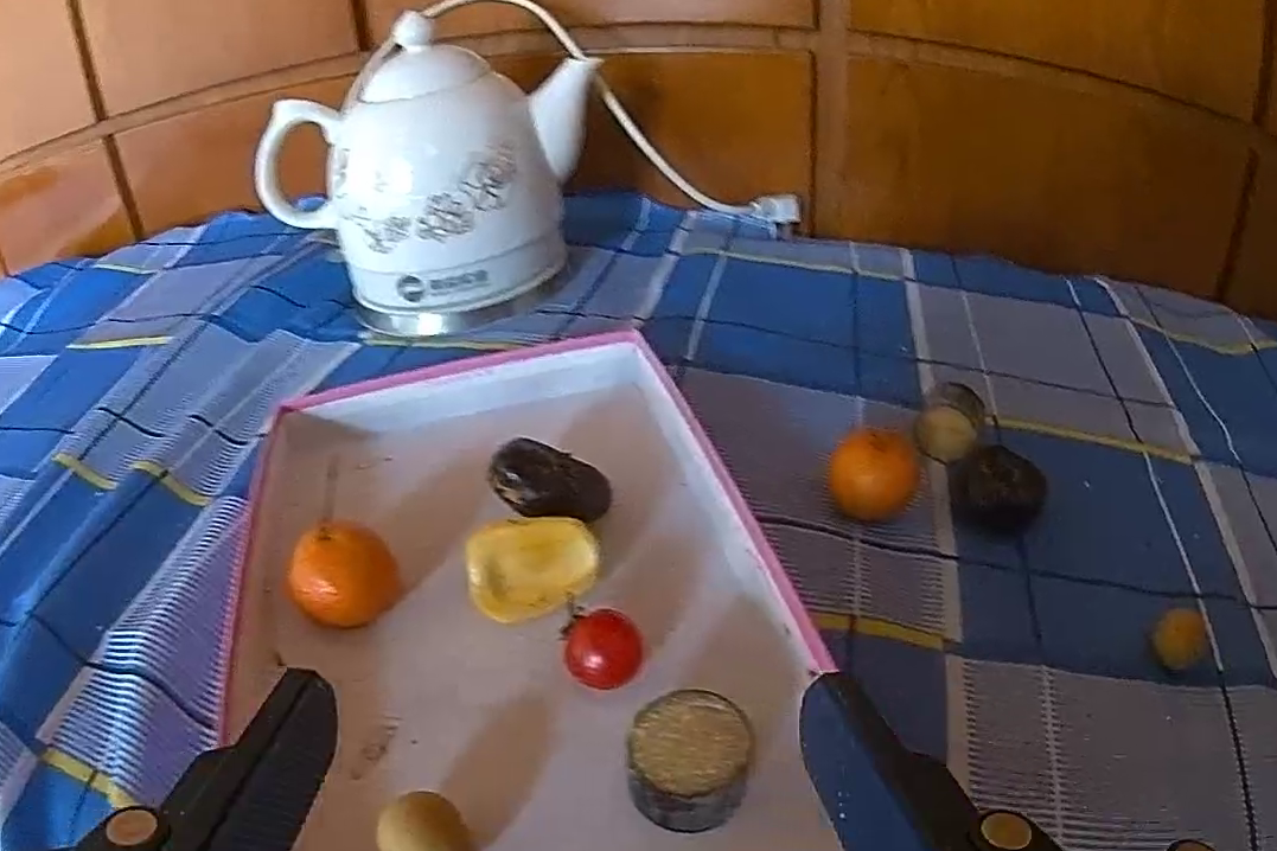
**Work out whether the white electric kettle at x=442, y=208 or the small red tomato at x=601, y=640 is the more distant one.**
The white electric kettle, by depth.

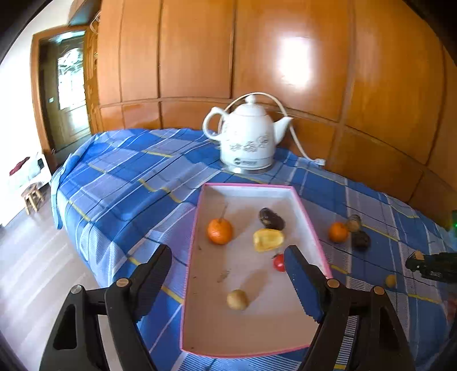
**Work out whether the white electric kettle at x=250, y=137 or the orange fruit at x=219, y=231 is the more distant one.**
The white electric kettle, by depth.

